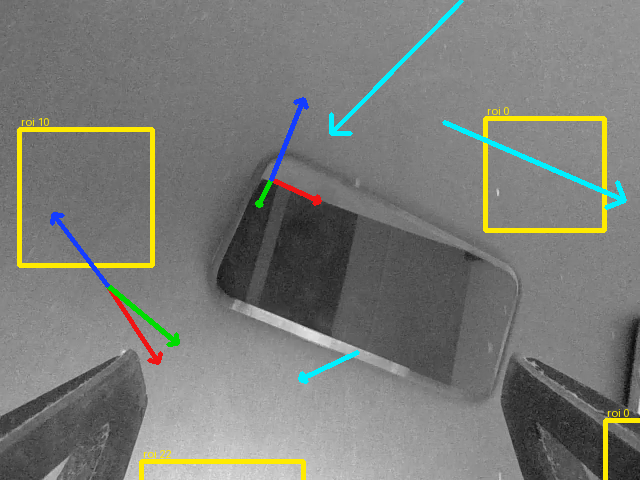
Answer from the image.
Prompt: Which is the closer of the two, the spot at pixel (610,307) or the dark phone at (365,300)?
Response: the dark phone at (365,300)

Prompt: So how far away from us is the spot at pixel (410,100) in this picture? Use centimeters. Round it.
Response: ~21 centimetres

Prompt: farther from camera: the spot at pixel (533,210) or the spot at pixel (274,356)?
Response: the spot at pixel (533,210)

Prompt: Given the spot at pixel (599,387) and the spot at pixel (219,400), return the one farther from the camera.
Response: the spot at pixel (599,387)

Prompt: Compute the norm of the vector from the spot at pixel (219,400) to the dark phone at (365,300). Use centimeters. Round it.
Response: ~8 centimetres

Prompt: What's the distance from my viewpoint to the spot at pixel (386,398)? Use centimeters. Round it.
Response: ~19 centimetres

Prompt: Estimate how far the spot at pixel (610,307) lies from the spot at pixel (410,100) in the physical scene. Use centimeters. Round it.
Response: ~17 centimetres

